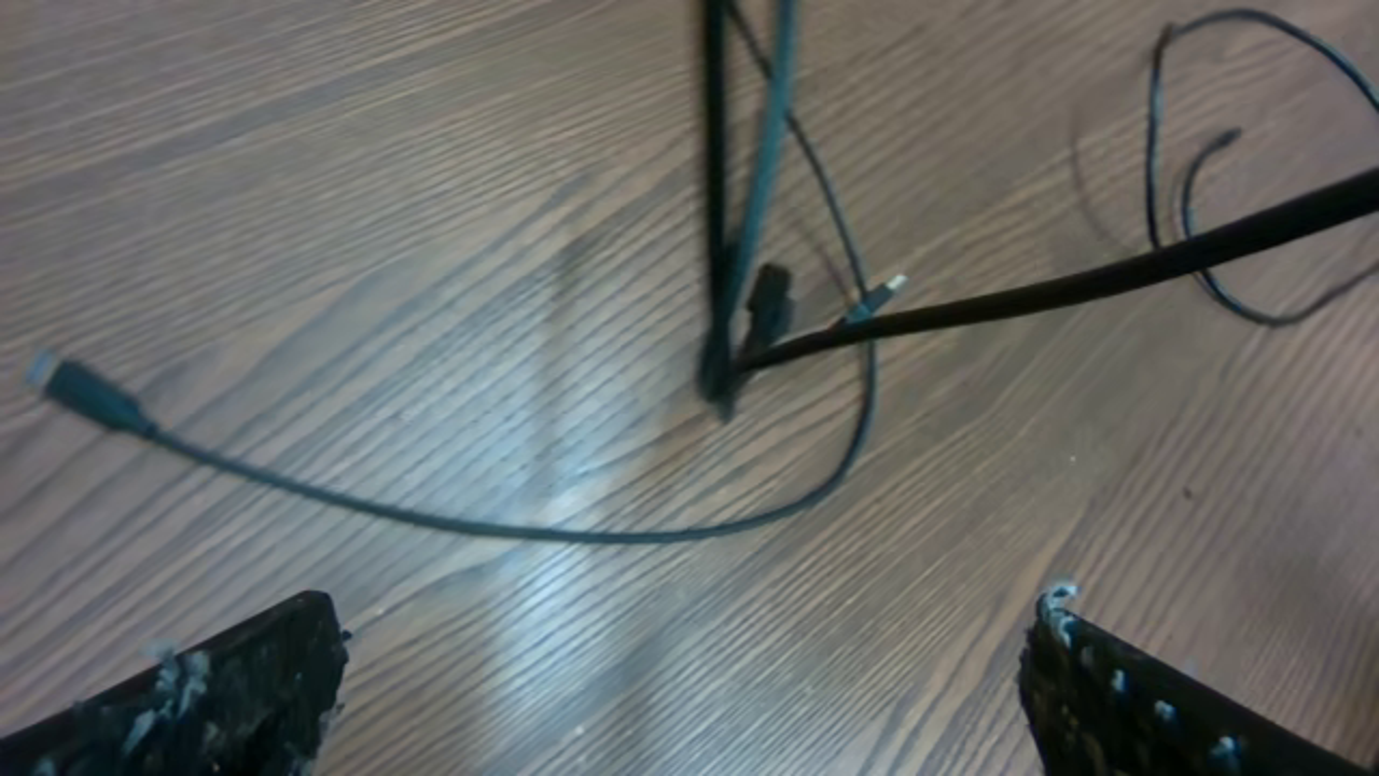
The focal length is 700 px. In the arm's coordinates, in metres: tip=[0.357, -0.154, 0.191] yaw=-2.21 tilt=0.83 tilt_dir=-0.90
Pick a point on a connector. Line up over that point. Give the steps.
Connector: at (70, 384)
Spot straight below the gripper: (550, 634)
Gap right in the image ≈ -0.181 m
Gap up in the image ≈ 0.084 m
Image right, in the arm's axes = (cos(yaw), sin(yaw)) = (cos(-2.21), sin(-2.21)) = (-0.597, -0.803)
Image up, in the arm's axes = (-sin(yaw), cos(yaw)) = (0.803, -0.597)
Move = gap right · image right + gap up · image up = -0.181 · (-0.597, -0.803) + 0.084 · (0.803, -0.597) = (0.176, 0.095) m
Goal = tip + move = (0.357, -0.154) + (0.176, 0.095) = (0.533, -0.059) m
Distance to move = √(0.176² + 0.095²) = 0.200 m
Lined up before moving (within 0.02 m)? 0.200 ≥ 0.02, so no
